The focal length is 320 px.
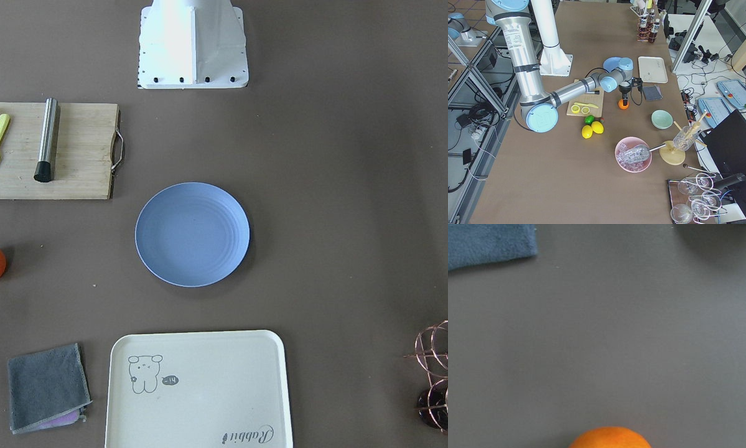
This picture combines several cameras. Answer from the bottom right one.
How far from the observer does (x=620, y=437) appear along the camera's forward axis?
0.211 meters

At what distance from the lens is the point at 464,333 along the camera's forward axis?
0.277m

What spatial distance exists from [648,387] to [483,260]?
172mm

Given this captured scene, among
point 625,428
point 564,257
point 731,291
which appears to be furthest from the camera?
point 564,257

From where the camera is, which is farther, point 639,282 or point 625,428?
point 639,282

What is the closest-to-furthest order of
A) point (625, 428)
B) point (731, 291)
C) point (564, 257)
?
1. point (625, 428)
2. point (731, 291)
3. point (564, 257)

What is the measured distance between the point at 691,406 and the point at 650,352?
0.054 meters

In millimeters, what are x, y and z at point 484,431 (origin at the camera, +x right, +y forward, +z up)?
(-91, 262, -77)

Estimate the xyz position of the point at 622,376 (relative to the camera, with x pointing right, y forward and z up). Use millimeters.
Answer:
(21, 256, -33)

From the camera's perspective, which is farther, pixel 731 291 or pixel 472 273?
pixel 472 273

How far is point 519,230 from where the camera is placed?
10.73 inches

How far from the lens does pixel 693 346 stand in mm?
254

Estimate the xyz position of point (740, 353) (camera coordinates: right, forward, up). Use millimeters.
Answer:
(116, 248, -14)

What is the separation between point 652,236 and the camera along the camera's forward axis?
0.273 meters

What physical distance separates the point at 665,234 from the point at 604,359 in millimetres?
118

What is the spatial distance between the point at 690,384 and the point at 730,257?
112 millimetres

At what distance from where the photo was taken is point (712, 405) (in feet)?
0.802

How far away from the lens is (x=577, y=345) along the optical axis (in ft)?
0.868

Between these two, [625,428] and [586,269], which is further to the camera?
[586,269]

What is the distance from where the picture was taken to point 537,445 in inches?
10.04

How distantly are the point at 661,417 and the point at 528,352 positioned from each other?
121mm

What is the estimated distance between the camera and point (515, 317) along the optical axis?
27.5cm

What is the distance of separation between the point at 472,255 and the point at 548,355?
4.06 inches
